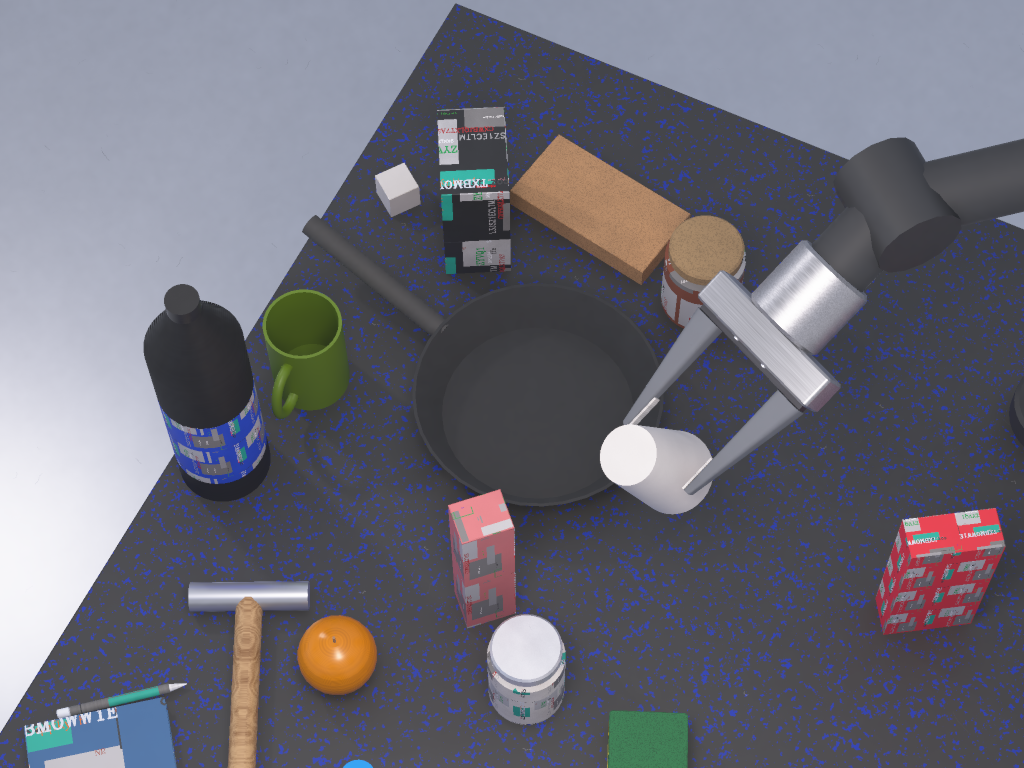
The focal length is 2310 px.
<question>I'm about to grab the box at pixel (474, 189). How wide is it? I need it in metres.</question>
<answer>I'd estimate 0.06 m.</answer>
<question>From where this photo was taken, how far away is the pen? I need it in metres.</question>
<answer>I'd say 2.10 m.</answer>
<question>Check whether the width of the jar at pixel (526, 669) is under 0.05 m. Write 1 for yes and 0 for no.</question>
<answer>0</answer>
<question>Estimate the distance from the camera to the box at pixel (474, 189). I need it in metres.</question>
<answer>Its depth is about 2.19 m.</answer>
